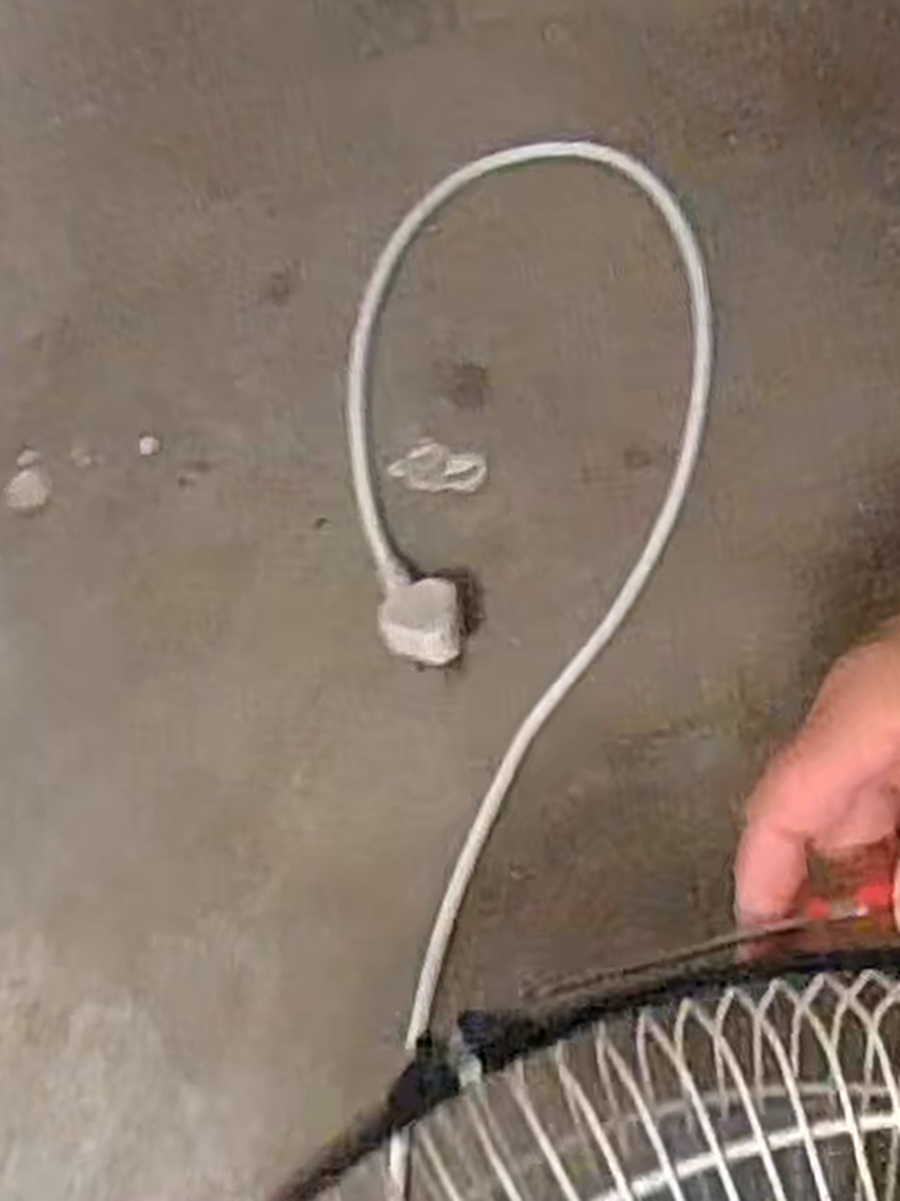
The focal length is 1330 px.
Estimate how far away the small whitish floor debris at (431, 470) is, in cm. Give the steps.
Edges: (386, 466), (486, 479)
Physical size ≈ 4.2 cm
Size in the image = √((486 - 386)² + (479 - 466)²) = 101 px
Depth = focal length × physical size / size in the image = 1330 × 4.2 / 101 = 55.3 cm
